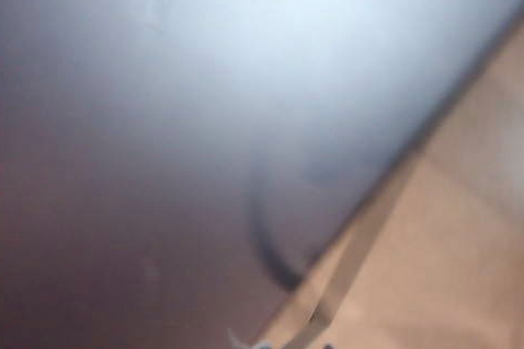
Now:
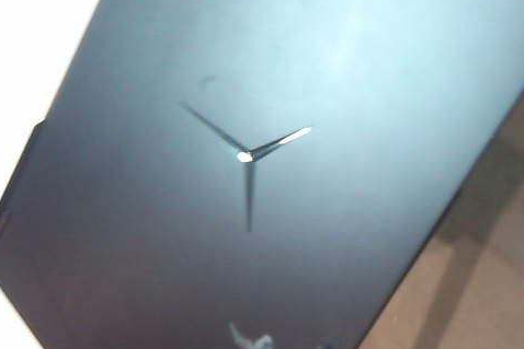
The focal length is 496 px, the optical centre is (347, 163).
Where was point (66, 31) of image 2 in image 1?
out of view
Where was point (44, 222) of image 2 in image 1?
out of view
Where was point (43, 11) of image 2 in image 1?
out of view
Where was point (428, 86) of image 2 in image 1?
out of view
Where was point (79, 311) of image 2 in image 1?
out of view
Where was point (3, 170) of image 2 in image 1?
out of view
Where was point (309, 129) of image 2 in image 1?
out of view
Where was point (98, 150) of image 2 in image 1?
out of view
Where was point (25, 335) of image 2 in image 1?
out of view
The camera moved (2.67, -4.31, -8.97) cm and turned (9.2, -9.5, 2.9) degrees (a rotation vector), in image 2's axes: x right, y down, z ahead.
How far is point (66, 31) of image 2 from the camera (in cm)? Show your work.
Match in image 1: out of view, so can't triangulate
Estimated depth ≈ 36.3 cm
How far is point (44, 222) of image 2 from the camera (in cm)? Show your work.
Match in image 1: out of view, so can't triangulate
Estimated depth ≈ 31.1 cm
